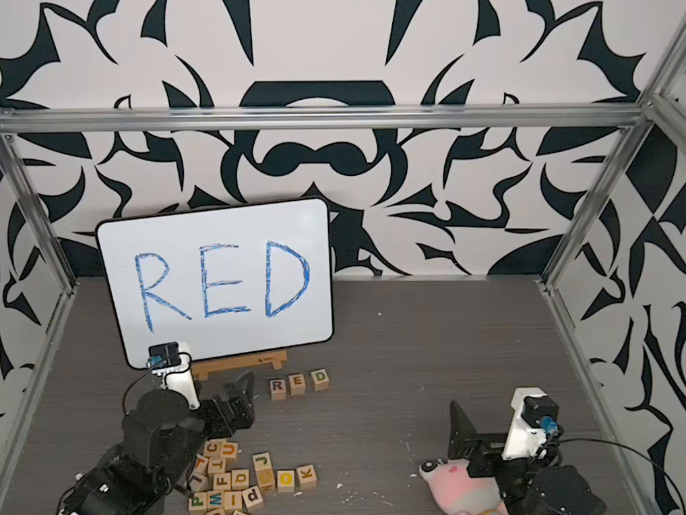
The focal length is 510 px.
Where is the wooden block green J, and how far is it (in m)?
(261, 462), 0.906 m
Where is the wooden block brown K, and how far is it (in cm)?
(307, 476), 89.1 cm
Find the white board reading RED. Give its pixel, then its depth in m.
(204, 285), 0.953 m
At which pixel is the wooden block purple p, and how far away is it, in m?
(253, 499), 0.866 m
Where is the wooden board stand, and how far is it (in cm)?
(277, 360), 103.7 cm
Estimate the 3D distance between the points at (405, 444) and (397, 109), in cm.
63.1
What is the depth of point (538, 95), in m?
0.939
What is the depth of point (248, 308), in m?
0.992
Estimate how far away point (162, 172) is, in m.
1.046
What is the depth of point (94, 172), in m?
1.046
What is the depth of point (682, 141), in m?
0.839
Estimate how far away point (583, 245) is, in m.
1.155
